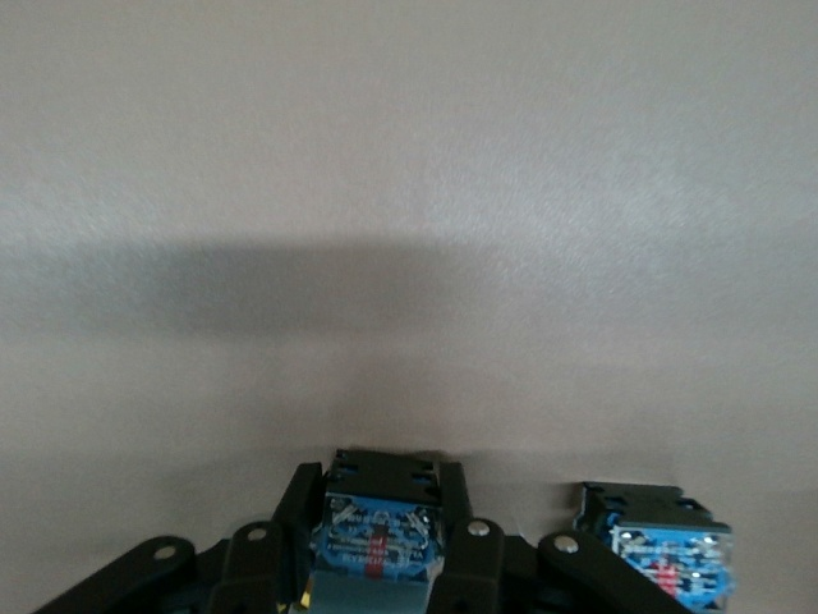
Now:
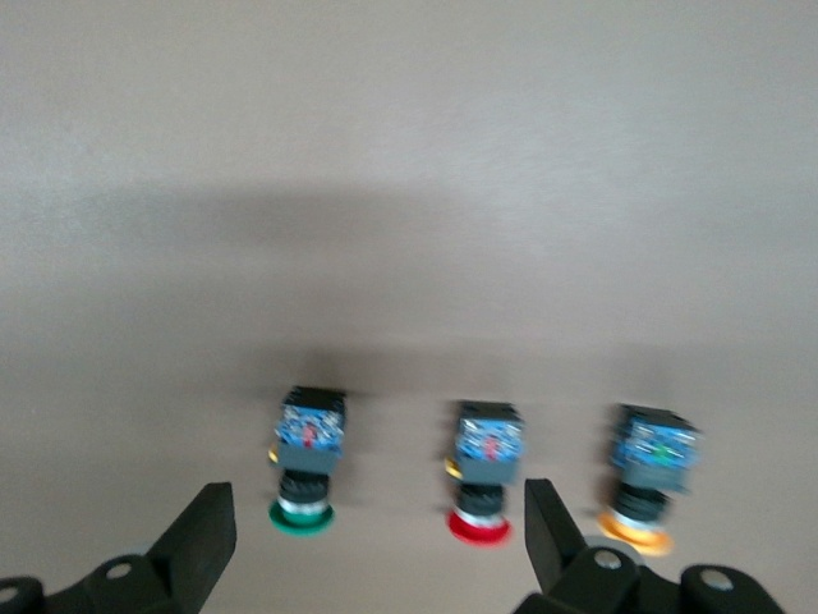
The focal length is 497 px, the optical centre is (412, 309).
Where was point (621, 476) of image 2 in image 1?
out of view
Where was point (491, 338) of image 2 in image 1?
[637, 368]
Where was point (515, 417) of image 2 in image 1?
[701, 518]
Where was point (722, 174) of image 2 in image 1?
out of view
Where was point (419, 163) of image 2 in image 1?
[509, 52]
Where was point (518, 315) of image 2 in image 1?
[685, 325]
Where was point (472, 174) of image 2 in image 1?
[603, 71]
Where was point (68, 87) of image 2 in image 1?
out of view
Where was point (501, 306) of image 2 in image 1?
[655, 309]
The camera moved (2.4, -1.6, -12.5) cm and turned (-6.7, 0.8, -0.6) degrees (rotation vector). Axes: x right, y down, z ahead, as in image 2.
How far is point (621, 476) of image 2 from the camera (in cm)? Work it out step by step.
In image 1: out of view, so can't triangulate
Depth by eye ≈ 28.4 cm
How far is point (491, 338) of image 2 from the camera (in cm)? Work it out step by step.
In image 1: (637, 368)
Lens distortion: small
Without the rotation = (637, 368) rotated by (6.7, -0.8, 0.6) degrees = (627, 312)
Disparity in x = 627 − 491 = 136 px
Pixels from centre = 627 − 412 = 215 px
Depth = (focal length × move right − pixels from centre × move ahead) / disparity = (497 × 2.4 − 215 × (-12.5)) / 136 = (1192.8 − (-2687.5)) / 136 = 3880.3 / 136 = 28.5 cm
